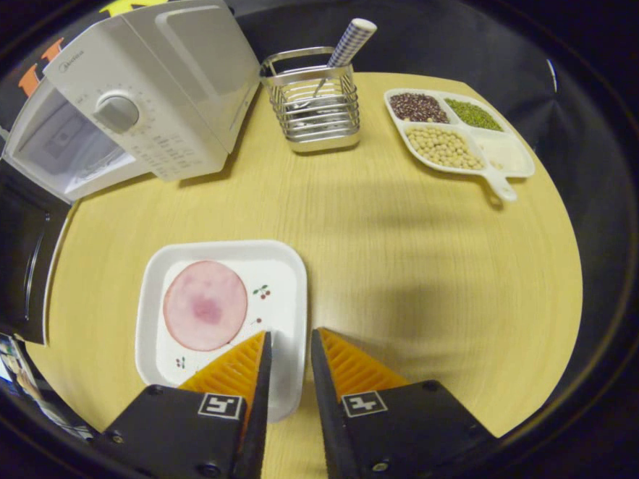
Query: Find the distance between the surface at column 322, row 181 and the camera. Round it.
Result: 20cm
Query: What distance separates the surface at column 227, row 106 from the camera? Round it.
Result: 20cm
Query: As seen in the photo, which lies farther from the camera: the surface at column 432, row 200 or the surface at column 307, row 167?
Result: the surface at column 307, row 167
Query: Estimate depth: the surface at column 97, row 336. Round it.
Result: 16cm
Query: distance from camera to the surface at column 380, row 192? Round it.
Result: 18cm
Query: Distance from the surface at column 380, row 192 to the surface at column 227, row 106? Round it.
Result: 19cm
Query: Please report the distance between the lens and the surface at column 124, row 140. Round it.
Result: 13cm
